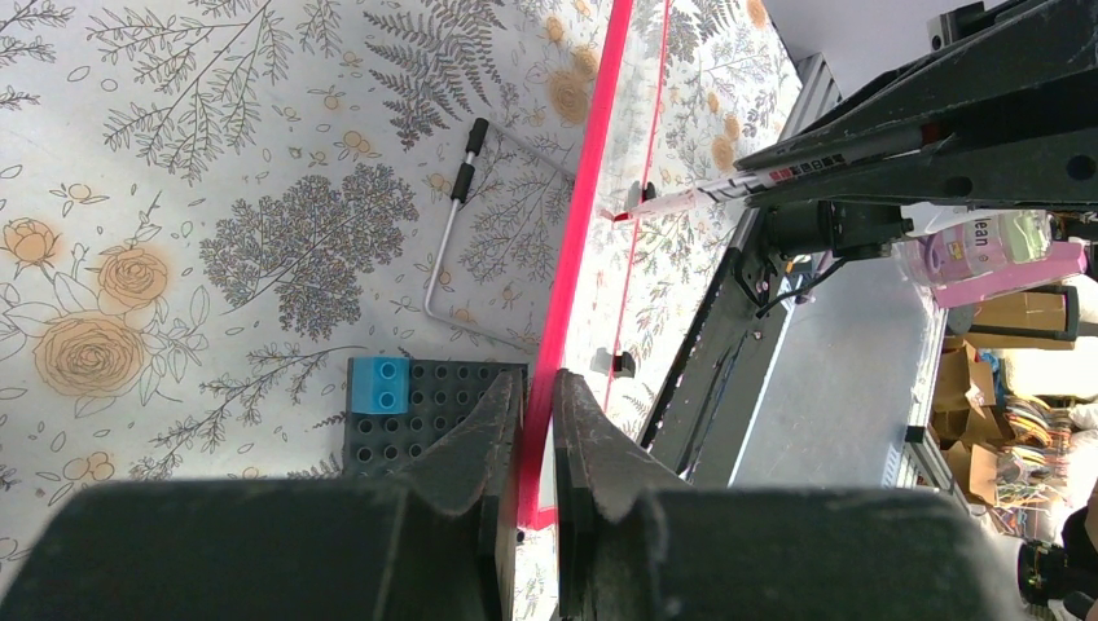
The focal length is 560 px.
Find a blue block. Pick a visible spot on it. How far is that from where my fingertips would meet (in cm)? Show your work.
Where the fingertips would meet: at (543, 386), depth ~ 14.9 cm
Blue block: at (378, 374), depth ~ 31.4 cm
Ahead = object depth - fingertip depth = 31.4 - 14.9 = 16.5 cm
Right of the fingertips ~ -9.5 cm
Down from the fingertips ~ 1.4 cm
Straight-line distance = sqrt(ahead**2 + right**2 + down**2) = sqrt(16.5**2 + (-9.5)**2 + 1.4**2) = 19.1 cm
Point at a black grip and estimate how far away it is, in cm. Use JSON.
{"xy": [478, 132], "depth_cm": 39.7}
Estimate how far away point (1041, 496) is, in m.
2.52
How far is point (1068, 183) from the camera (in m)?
0.16
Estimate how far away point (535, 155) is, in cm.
43.3
